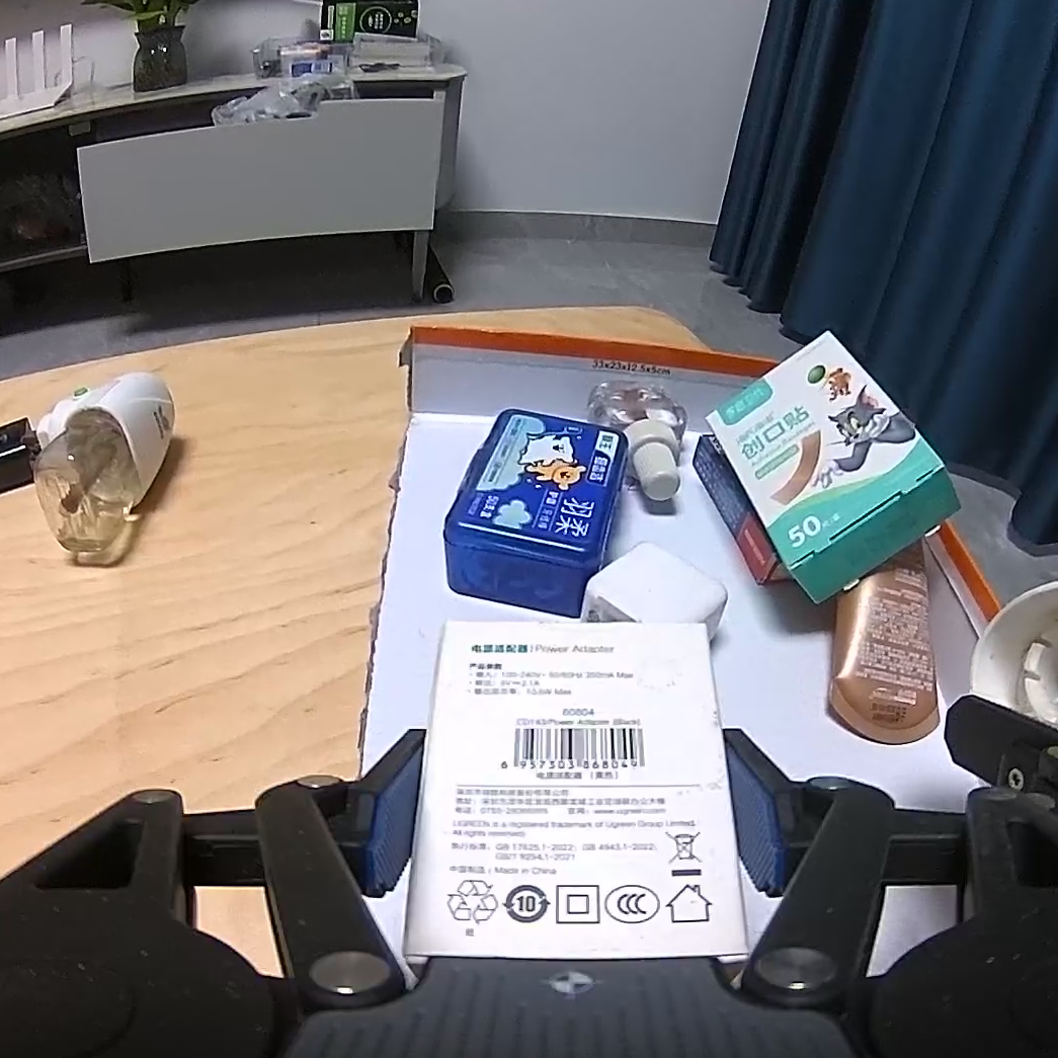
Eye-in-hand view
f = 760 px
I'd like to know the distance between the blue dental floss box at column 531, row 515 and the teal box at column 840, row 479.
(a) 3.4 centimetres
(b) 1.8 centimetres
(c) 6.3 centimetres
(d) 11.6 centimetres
(d) 11.6 centimetres
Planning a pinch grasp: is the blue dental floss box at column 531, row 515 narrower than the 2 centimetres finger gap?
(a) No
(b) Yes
(a) No
